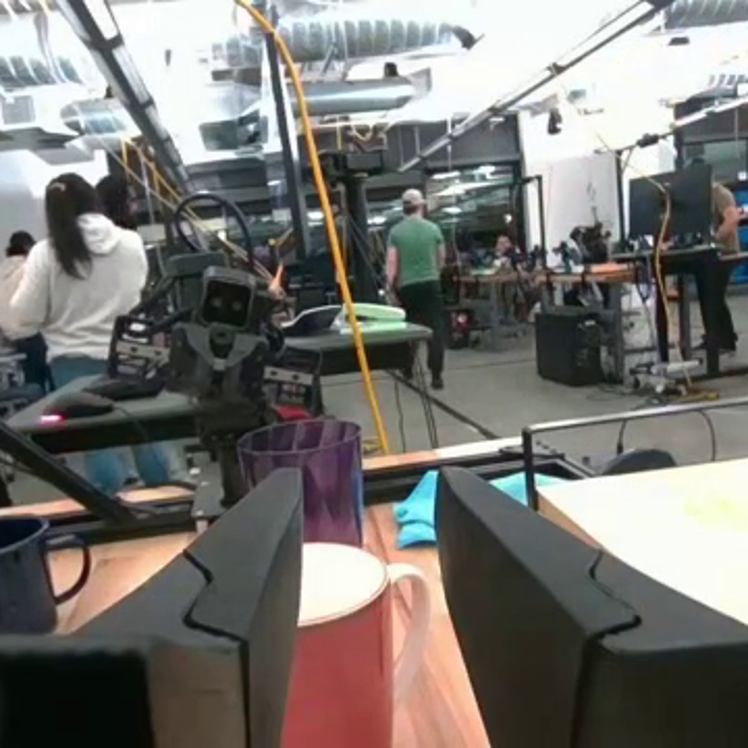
How should the jaws travel relative to themselves to get to the handle located at (414, 636)? Reply in plain English.
Answer:
The displacement from the fingertips to the handle located at (414, 636) in the end-effector frame is 4.5 centimeters to the right, 22.1 centimeters down and 21.8 centimeters forward.
The mug located at (350, 682) closer than 30 centimeters to the fingertips?
Answer:
Yes
